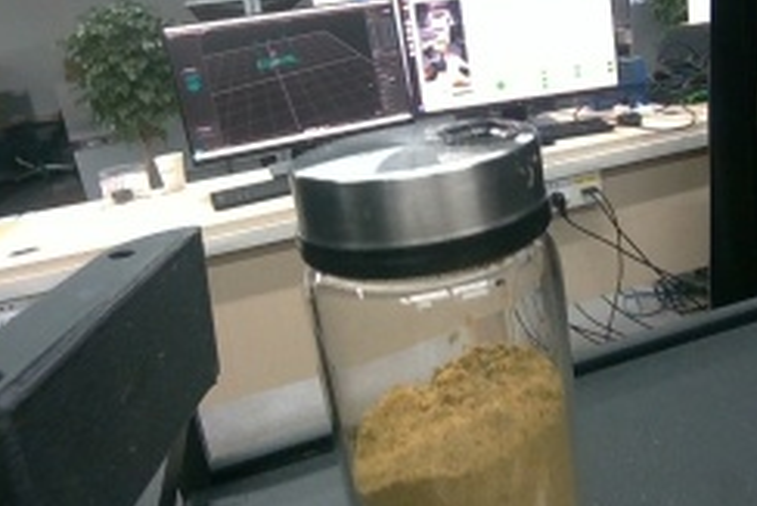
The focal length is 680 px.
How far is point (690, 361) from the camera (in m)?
0.25
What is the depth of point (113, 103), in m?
3.30
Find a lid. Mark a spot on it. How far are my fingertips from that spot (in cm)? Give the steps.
Where the fingertips would meet: at (535, 235), depth ≈ 11.2 cm
Lid: at (423, 194), depth ≈ 13.0 cm
Ahead = object depth - fingertip depth = 13.0 - 11.2 = 1.8 cm
Right of the fingertips ≈ -2.0 cm
Down from the fingertips ≈ -0.7 cm
Distance = sqrt(ahead^2 + right^2 + down^2) = sqrt(1.8^2 + (-2.0)^2 + (-0.7)^2) = 2.8 cm
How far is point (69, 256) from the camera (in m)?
1.29
